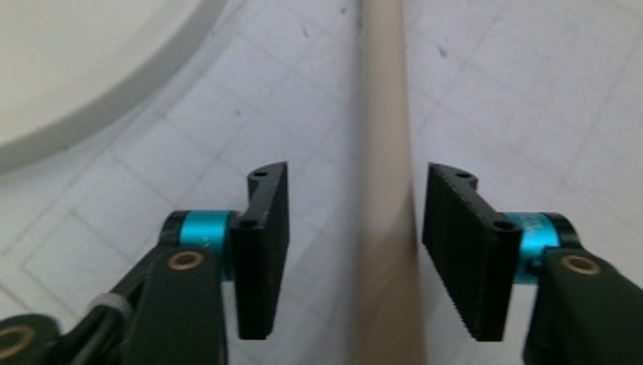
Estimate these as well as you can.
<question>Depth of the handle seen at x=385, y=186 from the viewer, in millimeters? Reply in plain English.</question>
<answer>The camera sees the handle seen at x=385, y=186 at a depth of 112 millimeters.</answer>
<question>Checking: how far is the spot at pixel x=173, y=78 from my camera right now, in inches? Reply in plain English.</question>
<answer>The spot at pixel x=173, y=78 sits 5.1 inches from the camera.</answer>
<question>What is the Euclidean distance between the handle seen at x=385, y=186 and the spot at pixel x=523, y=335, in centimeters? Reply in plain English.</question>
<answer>The estimated distance from the spot at pixel x=523, y=335 to the handle seen at x=385, y=186 is 5.4 centimeters.</answer>
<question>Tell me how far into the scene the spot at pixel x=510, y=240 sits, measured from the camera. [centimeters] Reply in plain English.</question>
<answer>The distance between the lens and the spot at pixel x=510, y=240 is 6.9 centimeters.</answer>
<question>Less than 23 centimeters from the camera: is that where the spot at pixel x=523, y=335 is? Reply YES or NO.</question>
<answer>YES</answer>
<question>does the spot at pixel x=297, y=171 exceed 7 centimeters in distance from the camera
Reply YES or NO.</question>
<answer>YES</answer>
